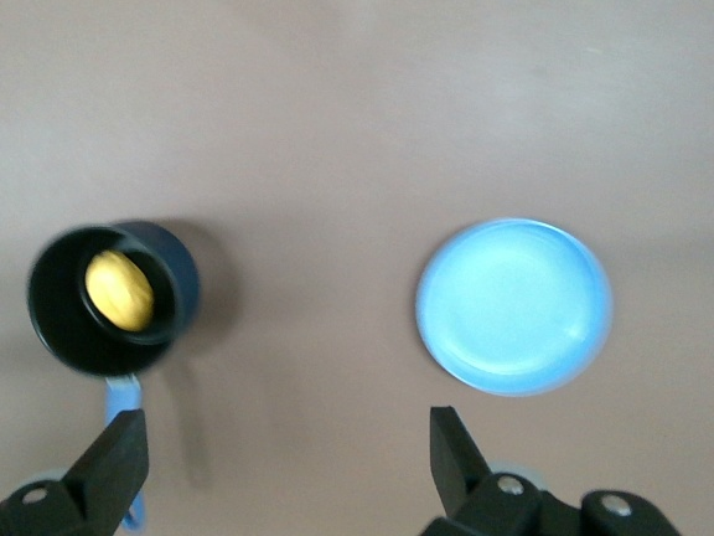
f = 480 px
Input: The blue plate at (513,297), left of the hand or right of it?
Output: right
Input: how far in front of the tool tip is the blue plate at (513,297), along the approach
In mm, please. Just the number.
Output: 371
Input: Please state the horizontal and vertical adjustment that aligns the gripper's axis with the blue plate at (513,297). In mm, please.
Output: 233 to the right, 48 down
